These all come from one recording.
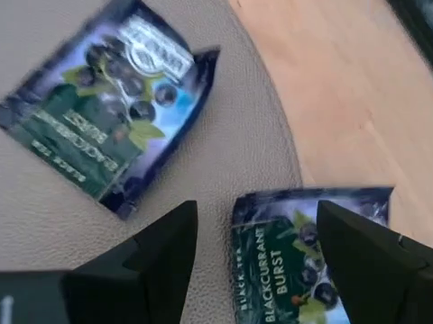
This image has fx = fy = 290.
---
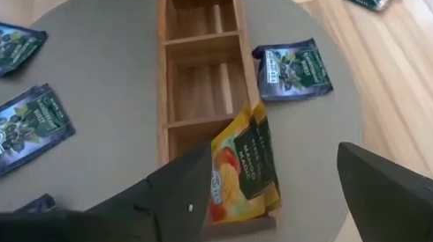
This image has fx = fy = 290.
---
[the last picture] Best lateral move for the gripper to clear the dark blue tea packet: right.
